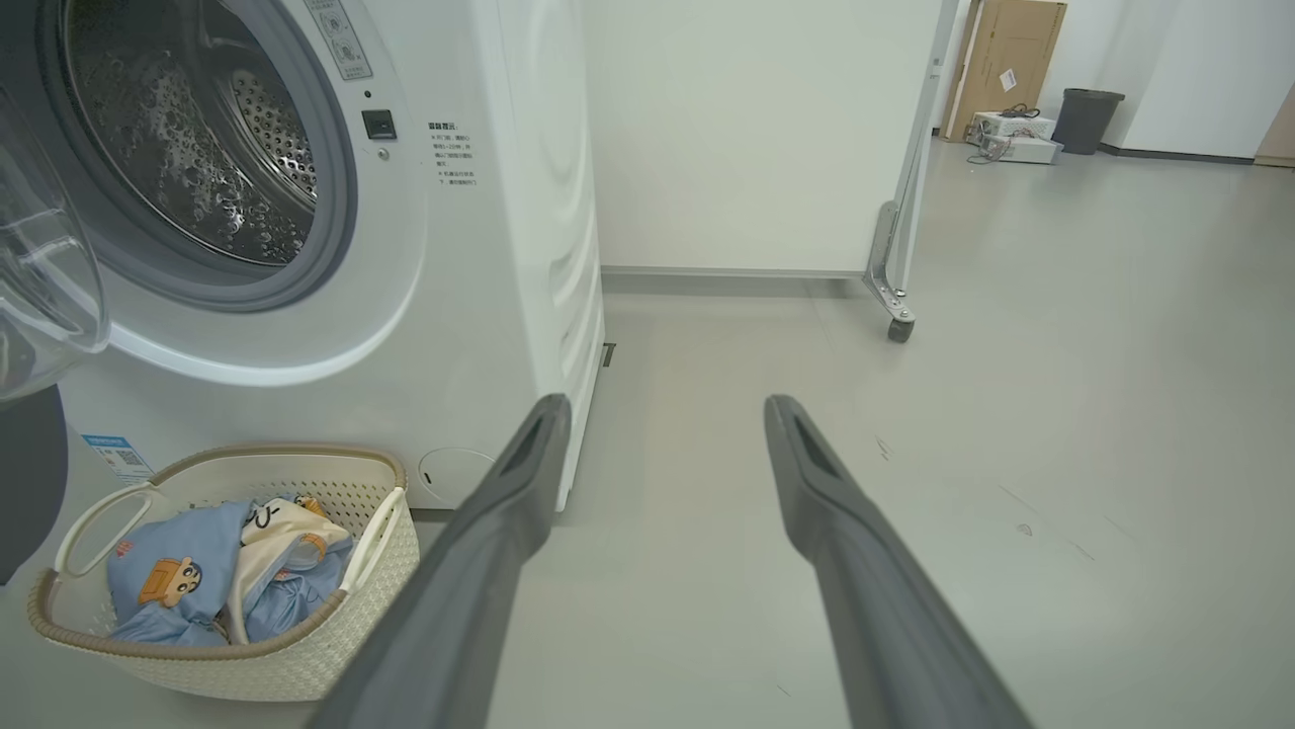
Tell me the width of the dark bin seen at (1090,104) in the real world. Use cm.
~21.7 cm.

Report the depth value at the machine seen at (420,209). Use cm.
~41.0 cm.

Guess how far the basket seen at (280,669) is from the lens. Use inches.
~16.1 in.

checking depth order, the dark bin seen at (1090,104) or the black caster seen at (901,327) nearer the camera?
The black caster.

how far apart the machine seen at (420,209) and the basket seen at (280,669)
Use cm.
~40.2 cm.

